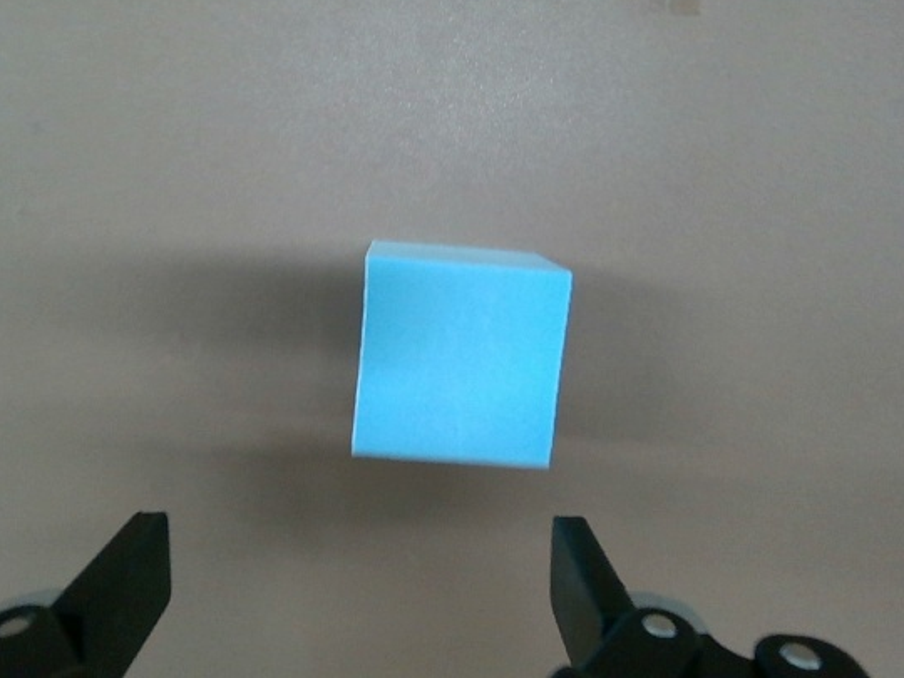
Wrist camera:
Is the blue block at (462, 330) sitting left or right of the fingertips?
Right.

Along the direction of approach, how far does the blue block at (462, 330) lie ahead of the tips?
2.7 centimeters ahead.

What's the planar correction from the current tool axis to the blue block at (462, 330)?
Move the gripper 2.7 centimeters right and 4.7 centimeters up.

